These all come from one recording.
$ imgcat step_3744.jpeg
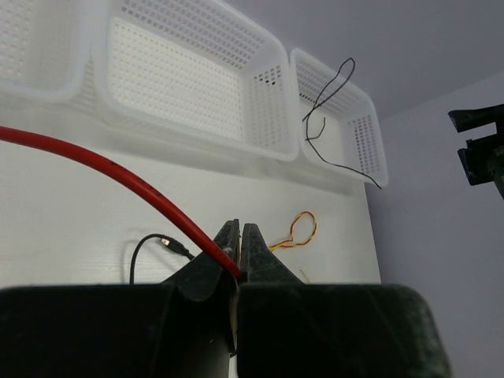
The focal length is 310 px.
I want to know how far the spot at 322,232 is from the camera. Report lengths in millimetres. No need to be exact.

About 721 mm.

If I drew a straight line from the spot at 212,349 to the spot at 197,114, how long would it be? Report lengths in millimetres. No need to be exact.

About 527 mm.

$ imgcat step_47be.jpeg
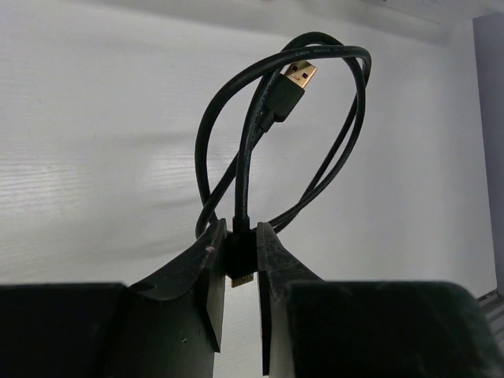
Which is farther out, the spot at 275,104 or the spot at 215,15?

The spot at 215,15.

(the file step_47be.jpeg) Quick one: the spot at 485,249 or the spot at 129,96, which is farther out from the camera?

The spot at 485,249.

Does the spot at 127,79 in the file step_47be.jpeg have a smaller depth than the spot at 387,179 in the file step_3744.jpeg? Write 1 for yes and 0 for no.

1

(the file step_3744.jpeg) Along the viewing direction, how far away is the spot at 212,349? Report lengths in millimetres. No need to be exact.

About 62 mm.

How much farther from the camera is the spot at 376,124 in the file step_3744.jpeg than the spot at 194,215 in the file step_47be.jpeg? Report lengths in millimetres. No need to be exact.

520 mm.

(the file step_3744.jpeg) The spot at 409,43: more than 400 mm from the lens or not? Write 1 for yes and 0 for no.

1

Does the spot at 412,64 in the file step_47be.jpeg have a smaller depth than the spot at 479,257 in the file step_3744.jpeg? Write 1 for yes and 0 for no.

1

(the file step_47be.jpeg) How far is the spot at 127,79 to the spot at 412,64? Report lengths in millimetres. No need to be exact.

About 444 mm.

